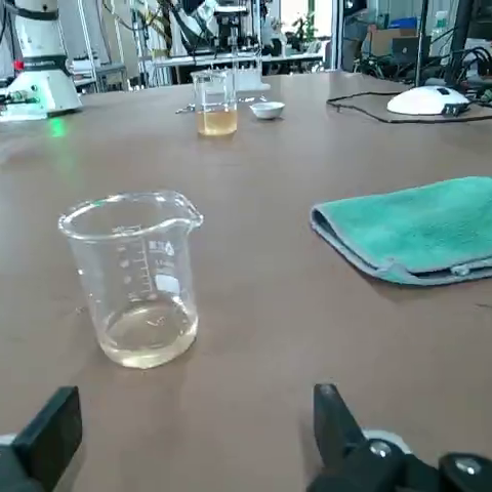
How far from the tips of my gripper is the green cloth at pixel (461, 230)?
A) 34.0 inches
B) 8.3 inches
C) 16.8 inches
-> B
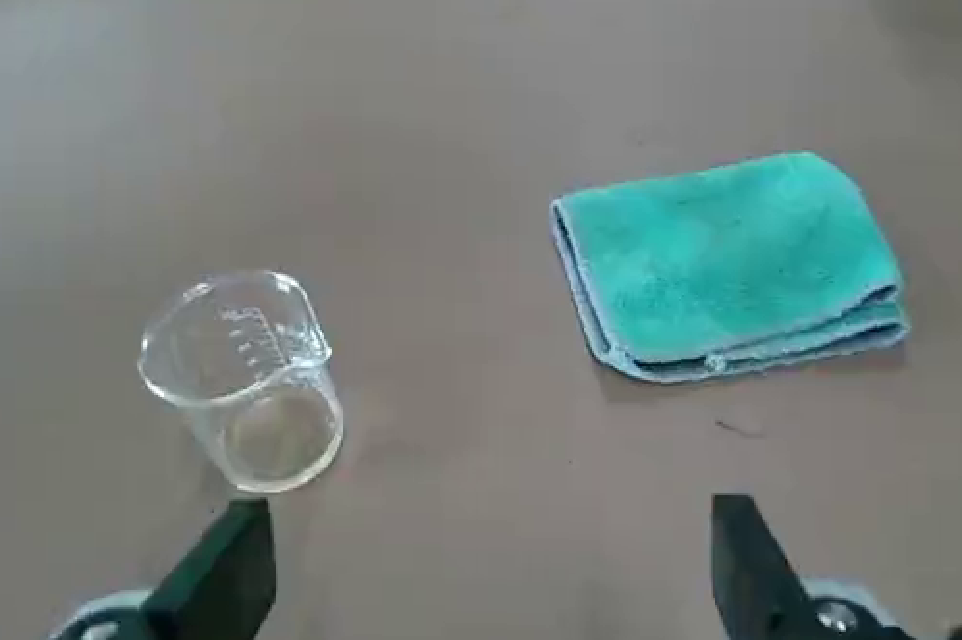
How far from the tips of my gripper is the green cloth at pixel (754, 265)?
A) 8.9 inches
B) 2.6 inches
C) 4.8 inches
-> A
